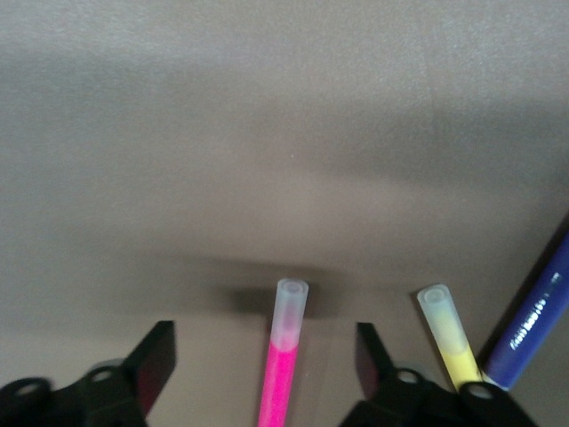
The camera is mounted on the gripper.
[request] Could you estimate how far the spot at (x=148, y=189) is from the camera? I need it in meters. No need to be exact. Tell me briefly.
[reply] Close to 0.17 metres.
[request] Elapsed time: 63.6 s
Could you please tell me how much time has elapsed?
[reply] 63.6 s
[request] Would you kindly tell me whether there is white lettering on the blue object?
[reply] Yes, there is.
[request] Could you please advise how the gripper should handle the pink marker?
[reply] Please close the jaws gently around its barrel and lift it slowly so that it doesn't slip.
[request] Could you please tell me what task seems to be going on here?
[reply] Picking up a marker, it seems.
